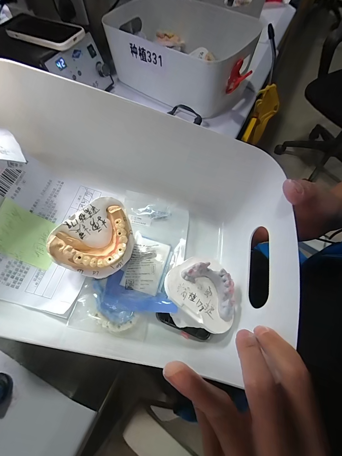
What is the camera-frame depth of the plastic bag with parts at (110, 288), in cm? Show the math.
Opposite edges: (172, 204), (115, 332)
Real size across the view ≈ 16.2 cm
Size in pixels = √((172 − 115)² + (332 − 204)²) = 140 px
Focal length ≈ 220 px
Depth = focal length × real size ÷ size in pixels = 220 × 16.2 ÷ 140 = 25.5 cm
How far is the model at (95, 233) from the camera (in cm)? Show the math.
Opposite edges: (53, 261), (125, 211)
Real size across the view ≈ 8.6 cm
Size in pixels = √((125 − 53)² + (261 − 211)²) = 88 px
Depth = focal length × real size ÷ size in pixels = 220 × 8.6 ÷ 88 = 21.5 cm
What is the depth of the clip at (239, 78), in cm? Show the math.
Opposite edges: (227, 94), (251, 70)
Real size across the view ≈ 6.9 cm
Size in pixels = √((251 − 227)² + (94 − 70)²) = 34 px
Depth = focal length × real size ÷ size in pixels = 220 × 6.9 ÷ 34 = 44.6 cm
